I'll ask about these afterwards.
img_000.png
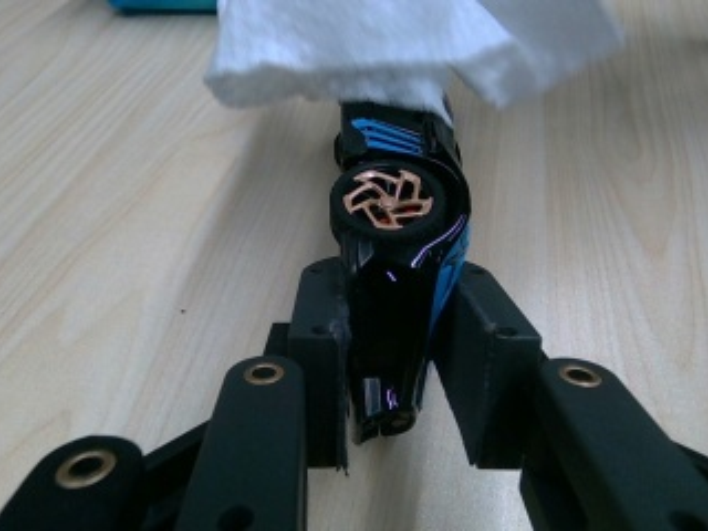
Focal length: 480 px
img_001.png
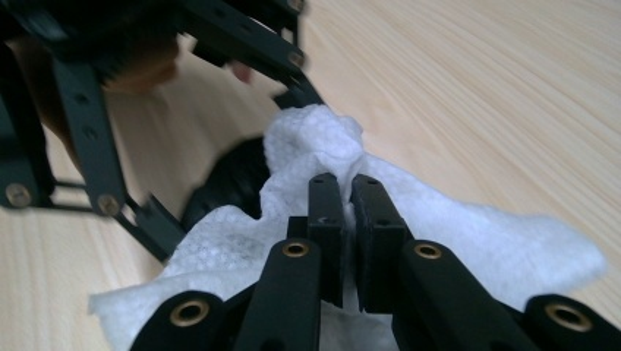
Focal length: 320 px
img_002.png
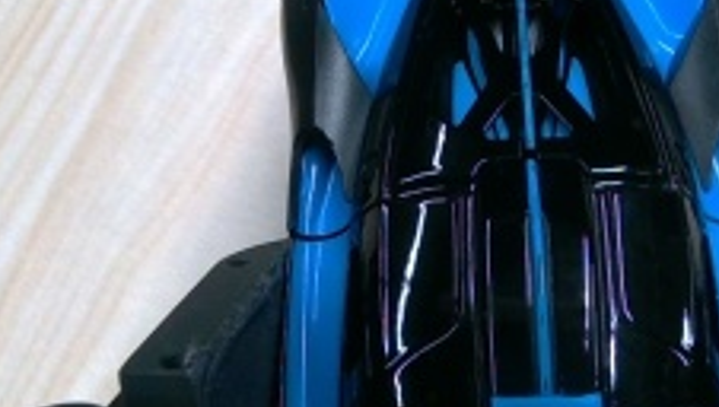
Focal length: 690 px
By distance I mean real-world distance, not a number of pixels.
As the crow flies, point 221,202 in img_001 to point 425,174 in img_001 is 0.111 meters.
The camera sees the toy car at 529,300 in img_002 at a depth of 0.074 meters.
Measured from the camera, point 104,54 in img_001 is 0.100 meters away.
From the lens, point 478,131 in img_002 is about 0.083 meters away.
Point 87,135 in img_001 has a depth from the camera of 0.098 meters.
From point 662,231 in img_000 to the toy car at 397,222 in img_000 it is 0.144 meters.
